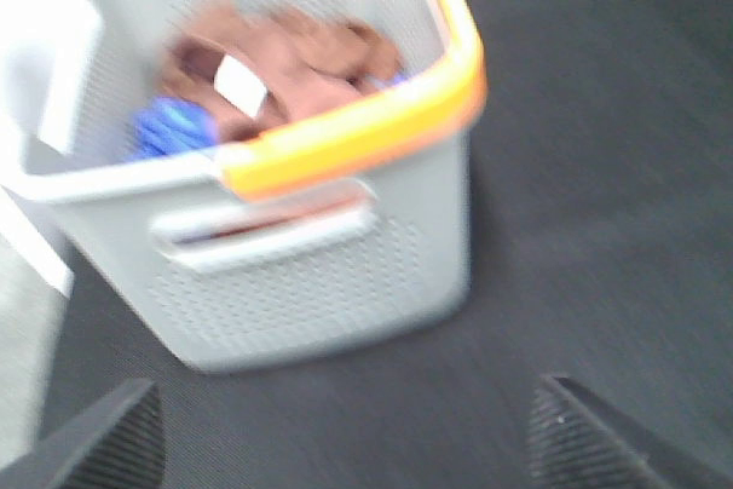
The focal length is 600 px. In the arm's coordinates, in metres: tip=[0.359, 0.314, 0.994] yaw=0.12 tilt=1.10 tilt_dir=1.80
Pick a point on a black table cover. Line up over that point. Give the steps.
Black table cover: at (588, 182)
Going straight down, the gripper lands: below the picture
Error right in the picture ≈ 0.160 m
Error up in the picture ≈ 0.323 m
Picture right, in the arm's axes = (cos(yaw), sin(yaw)) = (cos(0.12), sin(0.12)) = (0.993, 0.120)
Picture up, in the arm's axes = (-sin(yaw), cos(yaw)) = (-0.120, 0.993)
Move = error right × picture right + error up × picture up = 0.160 × (0.993, 0.120) + 0.323 × (-0.120, 0.993) = (0.120, 0.340) m
Goal = tip + move = (0.359, 0.314) + (0.120, 0.340) = (0.479, 0.654) m
Distance to move = √(0.120² + 0.340²) = 0.361 m
Lined up already (within 0.02 m)? 0.361 ≥ 0.02, so no
